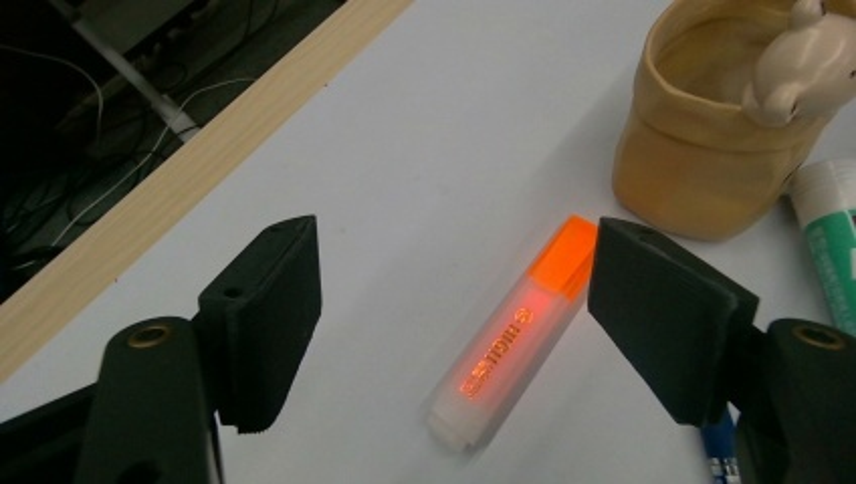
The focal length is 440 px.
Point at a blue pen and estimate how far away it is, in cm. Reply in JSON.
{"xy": [715, 438], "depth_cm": 15.9}
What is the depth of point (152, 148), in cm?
137.4
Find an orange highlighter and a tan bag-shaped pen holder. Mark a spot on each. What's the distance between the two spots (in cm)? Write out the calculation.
Orange highlighter: pixel (479, 390), depth ≈ 18.4 cm
Tan bag-shaped pen holder: pixel (705, 164), depth ≈ 16.6 cm
Gap across the image ≈ 12.5 cm
Depth gap = 18.4 − 16.6 = 1.8 cm
Distance = √(gap across the image² + depth gap²) = √(12.5² + 1.8²) = 12.6 cm
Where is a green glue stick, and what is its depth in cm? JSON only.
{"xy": [824, 180], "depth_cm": 18.0}
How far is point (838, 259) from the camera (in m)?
0.17
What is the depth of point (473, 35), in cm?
31.5
